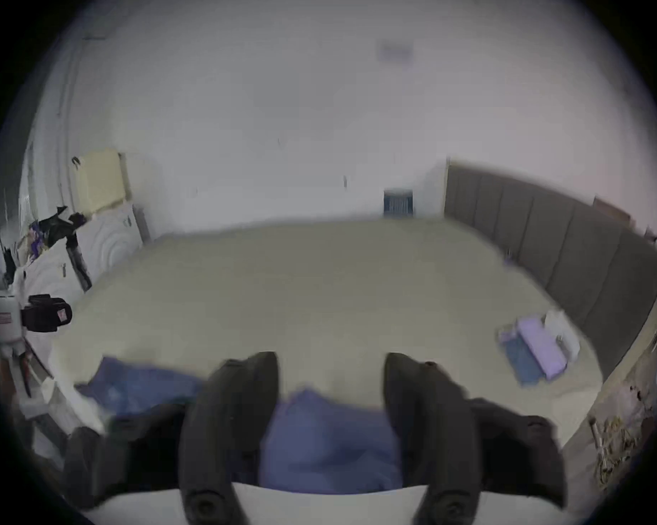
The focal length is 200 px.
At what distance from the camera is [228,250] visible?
0.836 m

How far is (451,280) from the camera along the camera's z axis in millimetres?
501

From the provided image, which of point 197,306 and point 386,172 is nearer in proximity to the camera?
point 197,306

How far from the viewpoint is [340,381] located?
30.3 cm

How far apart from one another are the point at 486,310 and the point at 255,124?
4.312ft

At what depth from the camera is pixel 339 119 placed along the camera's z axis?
0.912m

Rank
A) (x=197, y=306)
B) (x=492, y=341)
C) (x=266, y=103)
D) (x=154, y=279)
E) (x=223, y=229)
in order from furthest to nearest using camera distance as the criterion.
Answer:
(x=223, y=229) > (x=266, y=103) > (x=154, y=279) > (x=197, y=306) > (x=492, y=341)

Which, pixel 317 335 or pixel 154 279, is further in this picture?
pixel 154 279

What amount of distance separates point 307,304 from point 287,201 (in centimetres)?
81.4

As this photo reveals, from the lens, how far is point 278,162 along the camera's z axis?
103.1 cm

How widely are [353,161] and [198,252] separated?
3.036 ft

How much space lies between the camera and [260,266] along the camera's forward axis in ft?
2.225

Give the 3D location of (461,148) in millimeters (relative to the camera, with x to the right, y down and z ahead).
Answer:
(787, -689, 912)

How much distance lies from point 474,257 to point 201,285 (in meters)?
0.920

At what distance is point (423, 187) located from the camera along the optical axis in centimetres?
104.7

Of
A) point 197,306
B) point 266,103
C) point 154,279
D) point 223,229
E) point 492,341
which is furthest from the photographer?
point 223,229

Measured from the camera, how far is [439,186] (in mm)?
1031

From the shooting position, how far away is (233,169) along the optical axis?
3.450 ft

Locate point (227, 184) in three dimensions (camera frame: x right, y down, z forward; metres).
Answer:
(-0.620, -0.479, 1.090)

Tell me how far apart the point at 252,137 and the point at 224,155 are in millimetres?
203

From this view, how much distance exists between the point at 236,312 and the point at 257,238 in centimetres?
54.5

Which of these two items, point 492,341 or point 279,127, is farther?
point 279,127

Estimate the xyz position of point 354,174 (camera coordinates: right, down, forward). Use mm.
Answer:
(141, -488, 1048)
